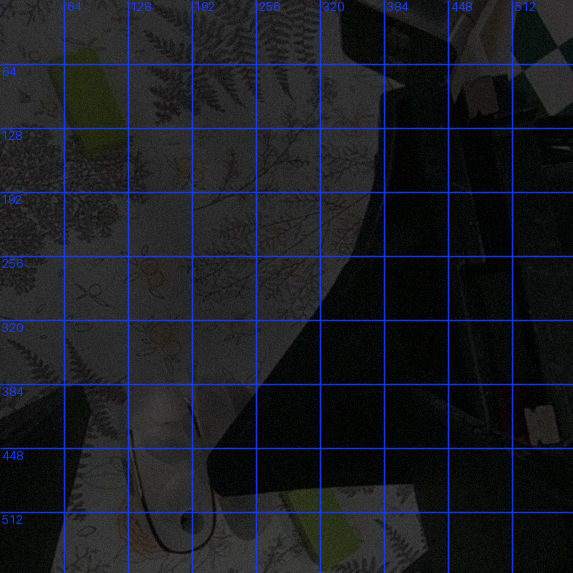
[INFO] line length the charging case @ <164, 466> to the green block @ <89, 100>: 209 millimeters
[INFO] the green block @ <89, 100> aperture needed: 26 millimeters
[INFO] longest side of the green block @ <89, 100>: 53 millimeters
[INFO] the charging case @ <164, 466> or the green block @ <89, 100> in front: The charging case
